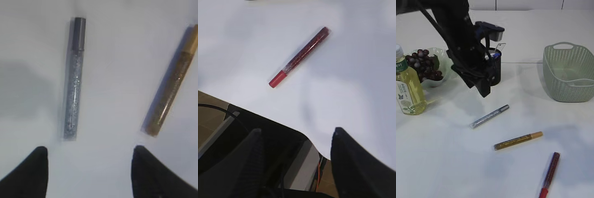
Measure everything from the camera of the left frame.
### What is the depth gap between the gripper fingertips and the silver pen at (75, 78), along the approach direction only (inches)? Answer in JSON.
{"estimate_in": 4.9}

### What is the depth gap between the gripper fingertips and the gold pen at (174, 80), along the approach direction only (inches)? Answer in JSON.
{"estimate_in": 5.2}

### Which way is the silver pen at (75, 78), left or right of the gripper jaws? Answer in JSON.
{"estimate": "left"}

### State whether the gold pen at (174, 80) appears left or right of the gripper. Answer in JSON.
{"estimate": "right"}

